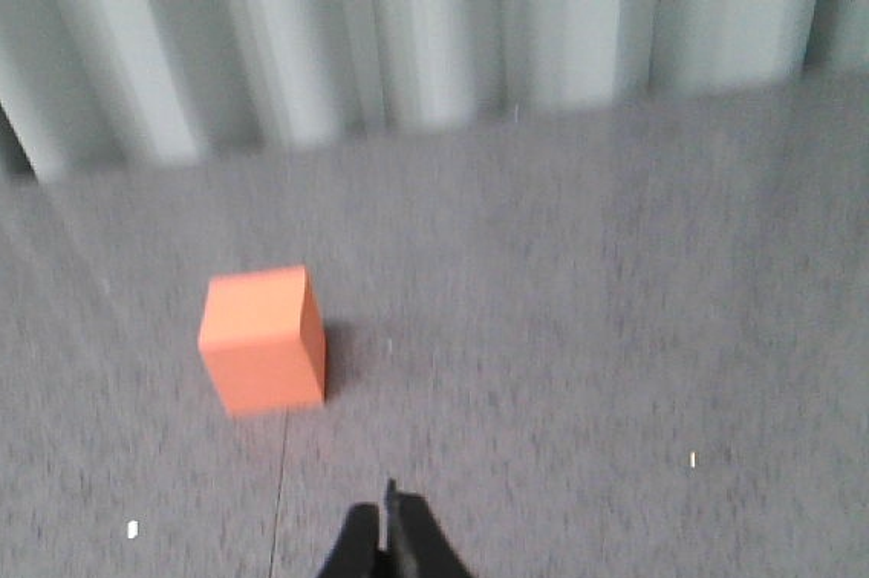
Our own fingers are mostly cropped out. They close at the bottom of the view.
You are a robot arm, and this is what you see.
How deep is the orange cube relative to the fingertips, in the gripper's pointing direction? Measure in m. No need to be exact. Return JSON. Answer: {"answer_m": 0.30}
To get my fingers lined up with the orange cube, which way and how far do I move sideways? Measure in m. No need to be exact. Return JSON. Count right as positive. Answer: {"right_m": -0.07}
